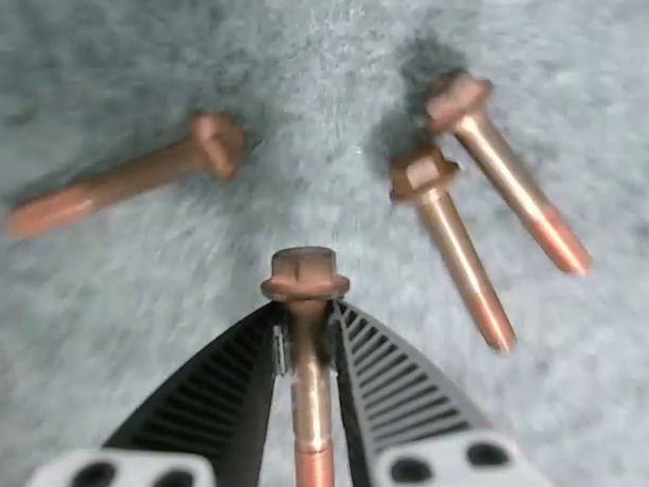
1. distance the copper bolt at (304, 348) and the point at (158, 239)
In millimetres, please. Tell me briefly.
Looks like 61 mm.
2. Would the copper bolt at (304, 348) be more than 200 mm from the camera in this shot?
No.
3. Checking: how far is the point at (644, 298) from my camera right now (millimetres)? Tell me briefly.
Estimated at 159 mm.
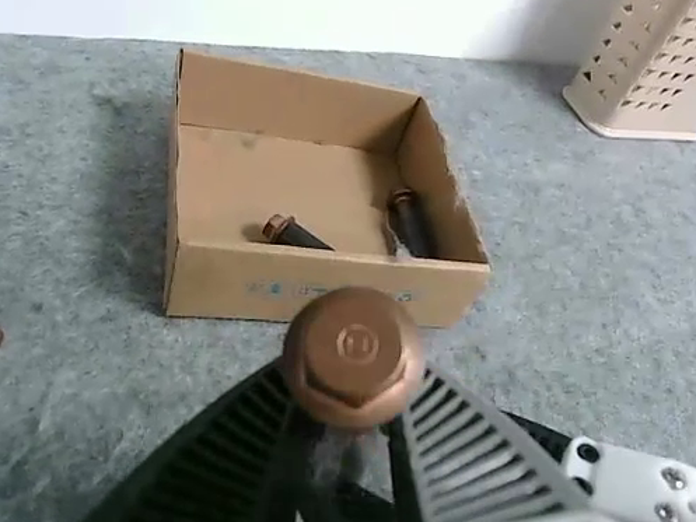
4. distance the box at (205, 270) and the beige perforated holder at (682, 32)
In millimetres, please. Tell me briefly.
Looks like 428 mm.
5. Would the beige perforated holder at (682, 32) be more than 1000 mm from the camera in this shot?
No.
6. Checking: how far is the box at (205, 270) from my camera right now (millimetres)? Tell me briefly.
Estimated at 279 mm.
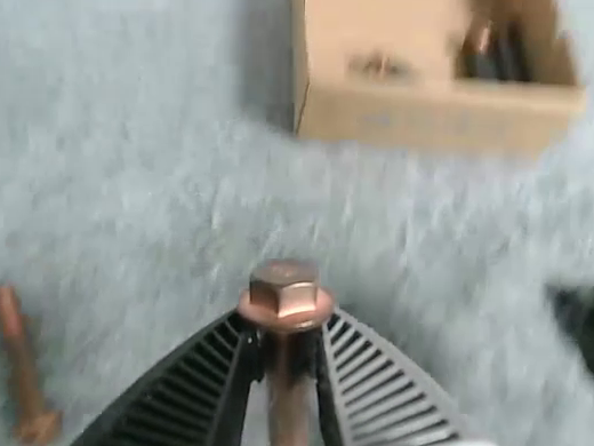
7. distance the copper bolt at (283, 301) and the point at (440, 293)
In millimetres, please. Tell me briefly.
Looks like 186 mm.
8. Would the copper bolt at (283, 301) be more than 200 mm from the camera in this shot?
No.
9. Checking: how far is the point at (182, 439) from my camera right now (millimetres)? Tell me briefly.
Estimated at 86 mm.
